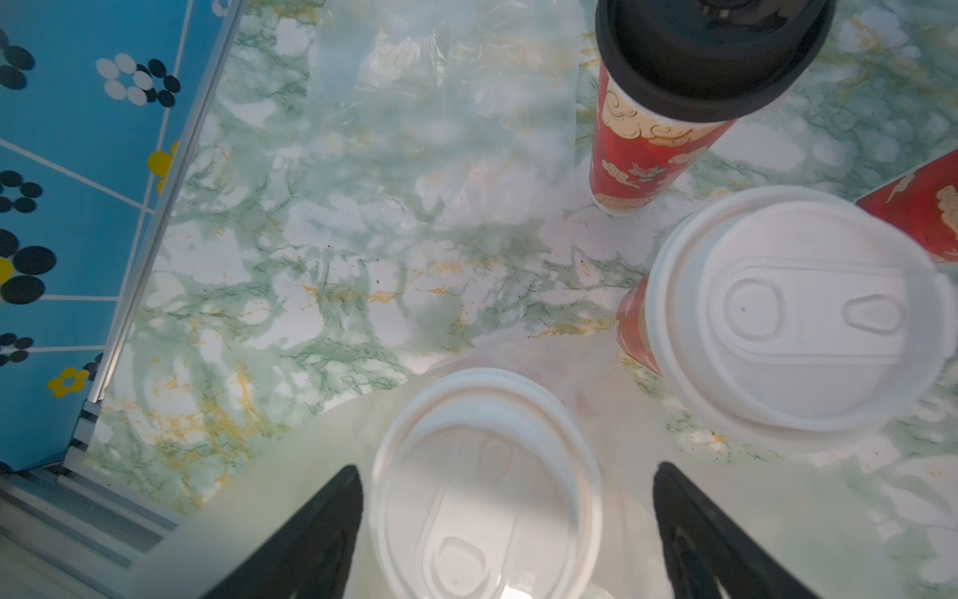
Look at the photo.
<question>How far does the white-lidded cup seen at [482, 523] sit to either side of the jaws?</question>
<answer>0.2 in left</answer>
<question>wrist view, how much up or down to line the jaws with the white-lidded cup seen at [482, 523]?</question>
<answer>1.2 in down</answer>
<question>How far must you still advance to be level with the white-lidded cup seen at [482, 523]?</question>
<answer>about 0.3 in</answer>
